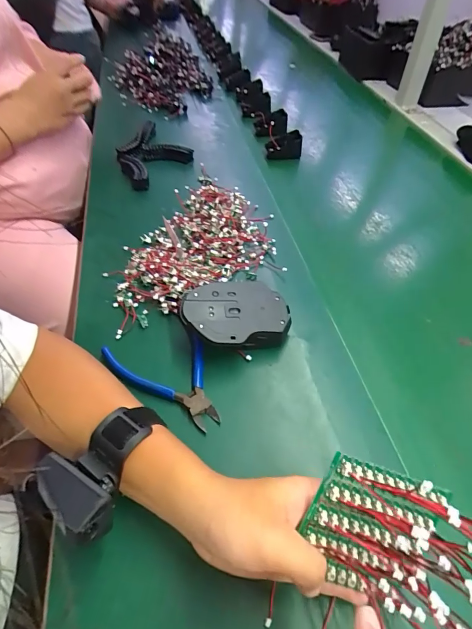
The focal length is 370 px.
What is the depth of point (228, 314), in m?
0.383
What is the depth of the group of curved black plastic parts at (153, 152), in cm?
66.4
